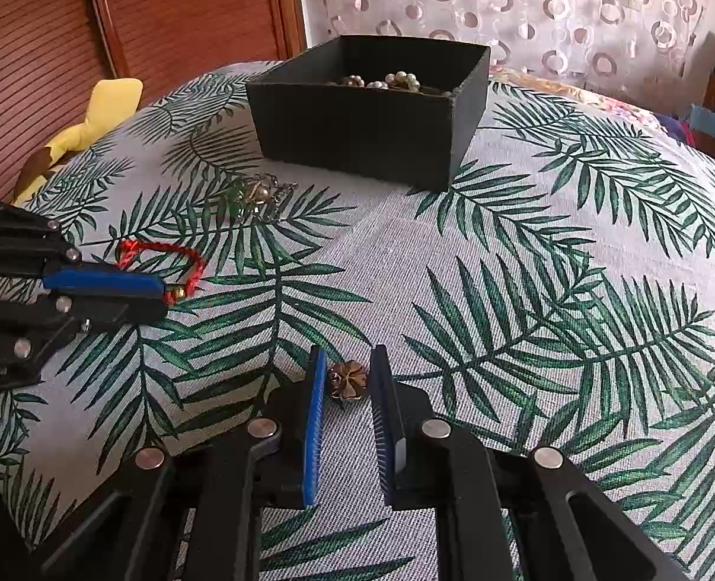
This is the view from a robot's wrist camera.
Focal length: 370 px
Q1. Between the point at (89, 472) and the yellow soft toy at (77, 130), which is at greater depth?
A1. the yellow soft toy at (77, 130)

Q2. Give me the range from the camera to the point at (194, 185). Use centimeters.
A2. ~22.2 cm

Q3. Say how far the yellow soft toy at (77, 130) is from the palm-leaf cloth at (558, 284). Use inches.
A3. ~28.4 in

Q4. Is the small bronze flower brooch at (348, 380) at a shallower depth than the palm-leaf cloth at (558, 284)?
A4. yep

